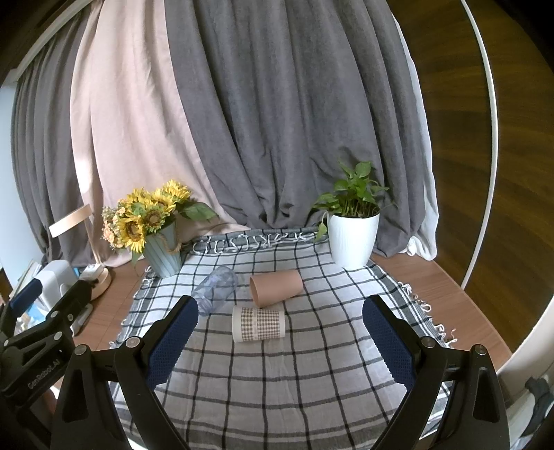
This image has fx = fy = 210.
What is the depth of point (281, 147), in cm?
54.7
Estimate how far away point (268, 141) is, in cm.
58.1
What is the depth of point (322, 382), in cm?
28.8
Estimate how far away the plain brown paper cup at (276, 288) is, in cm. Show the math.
Real size ≈ 6.9 cm
Opposite edges: (274, 271), (279, 302)
Size in the image = √((279 − 274)² + (302 − 271)²) = 31 px
Distance from the camera = focal length × real size / size in the image = 210 × 6.9 / 31 = 46.7 cm
